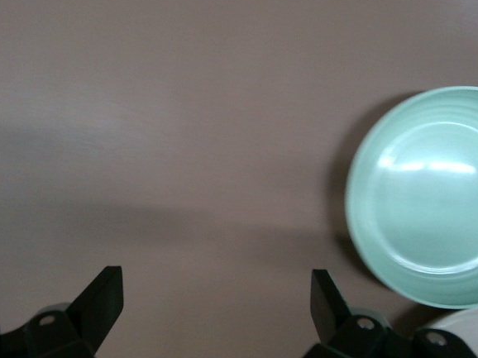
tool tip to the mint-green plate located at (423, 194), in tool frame About 7.3 inches right, 0.8 inches up and 5.4 inches forward.
